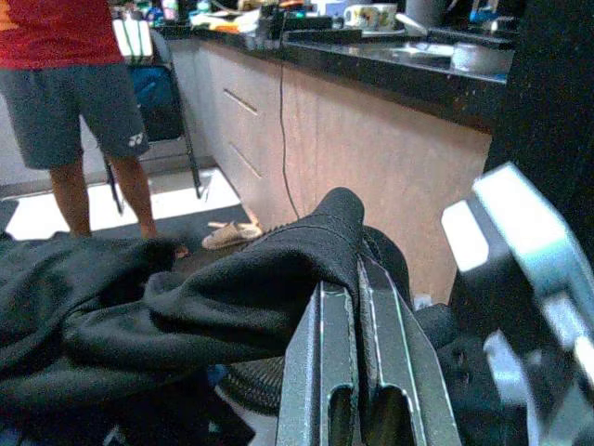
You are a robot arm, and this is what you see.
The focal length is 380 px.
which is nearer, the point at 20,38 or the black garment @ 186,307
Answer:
The black garment @ 186,307.
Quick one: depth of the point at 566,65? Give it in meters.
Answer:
0.32 meters.
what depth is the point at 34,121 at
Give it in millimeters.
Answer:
1023 millimeters.
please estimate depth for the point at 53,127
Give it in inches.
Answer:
41 inches.
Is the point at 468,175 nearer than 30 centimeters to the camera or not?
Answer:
No.
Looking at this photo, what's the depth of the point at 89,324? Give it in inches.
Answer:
7 inches.
